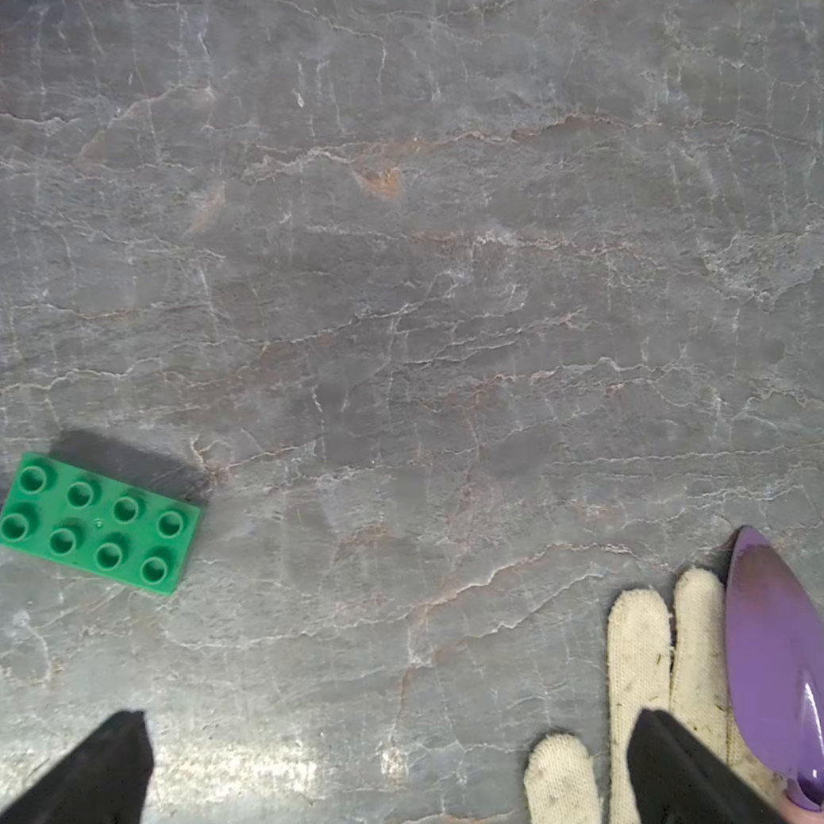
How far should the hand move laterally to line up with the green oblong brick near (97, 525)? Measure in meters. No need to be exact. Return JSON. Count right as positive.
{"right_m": -0.10}
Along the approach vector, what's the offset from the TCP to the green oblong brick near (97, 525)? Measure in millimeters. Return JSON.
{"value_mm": 95}
